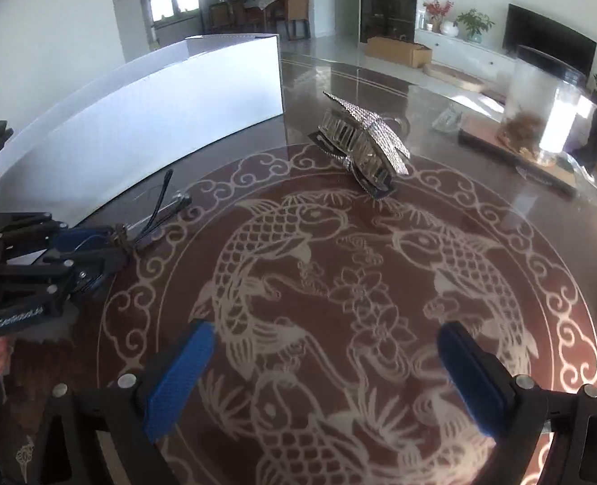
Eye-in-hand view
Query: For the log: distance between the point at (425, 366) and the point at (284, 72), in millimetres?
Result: I'd say 516mm.
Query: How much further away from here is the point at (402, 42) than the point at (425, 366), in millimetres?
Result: It's 1921mm farther away.
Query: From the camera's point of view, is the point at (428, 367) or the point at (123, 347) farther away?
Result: That's the point at (123, 347).
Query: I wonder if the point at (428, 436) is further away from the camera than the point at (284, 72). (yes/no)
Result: No
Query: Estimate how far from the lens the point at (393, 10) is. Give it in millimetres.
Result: 2112mm from the camera.
